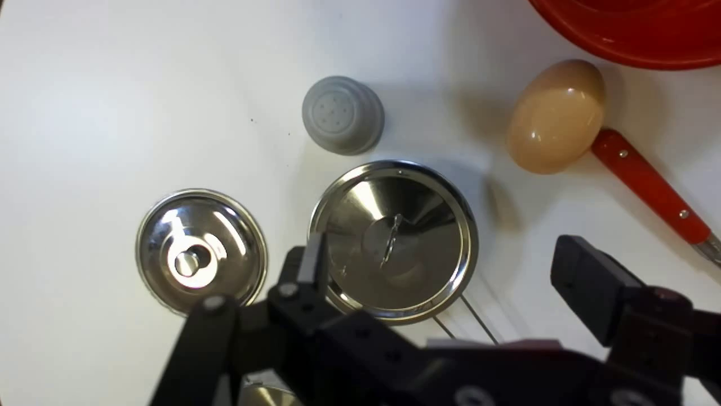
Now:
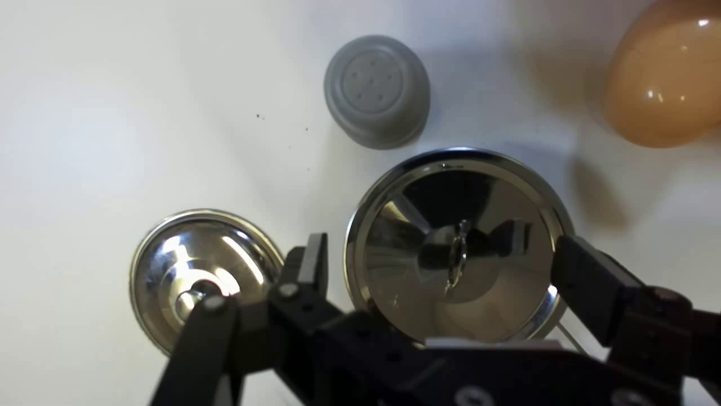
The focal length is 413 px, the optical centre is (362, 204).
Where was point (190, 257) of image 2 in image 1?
[187, 225]
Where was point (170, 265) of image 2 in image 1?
[171, 231]
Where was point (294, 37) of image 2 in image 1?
[285, 62]
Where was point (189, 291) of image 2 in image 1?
[185, 251]
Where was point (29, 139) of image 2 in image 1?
[62, 119]
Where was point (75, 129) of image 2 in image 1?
[101, 115]
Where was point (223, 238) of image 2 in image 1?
[214, 212]
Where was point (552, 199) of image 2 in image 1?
[463, 204]
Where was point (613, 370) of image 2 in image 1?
on the gripper
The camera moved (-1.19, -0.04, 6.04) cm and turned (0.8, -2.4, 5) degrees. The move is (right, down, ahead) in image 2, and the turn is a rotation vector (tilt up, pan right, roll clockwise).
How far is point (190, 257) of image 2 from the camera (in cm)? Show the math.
Same point in image 1: (187, 225)
Lens distortion: small
Without the rotation = (187, 225) rotated by (-0.8, 2.4, -5) degrees = (210, 245)
Shift in x = 210 - 190 = 20 px
Pixels from centre = 210 - 362 = -152 px
Depth = (focal length · move right - pixels from centre · move ahead) / shift = (413 · (-1.19) - (-152) · 6.04) / 20 = (-491.47 - (-918.08)) / 20 = 426.61 / 20 = 21.3 cm
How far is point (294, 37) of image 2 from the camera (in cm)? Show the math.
Same point in image 1: (285, 62)
Lens distortion: small
Without the rotation = (285, 62) rotated by (-0.8, 2.4, -5) degrees = (291, 76)
Shift in y = 76 - 37 = 39 px
Pixels from centre = 76 - 204 = -128 px
Depth = (focal length · move down - pixels from centre · move ahead) / shift = (413 · (-0.04) - (-128) · 6.04) / 39 = (-16.52 - (-773.12)) / 39 = 756.6 / 39 = 19.4 cm
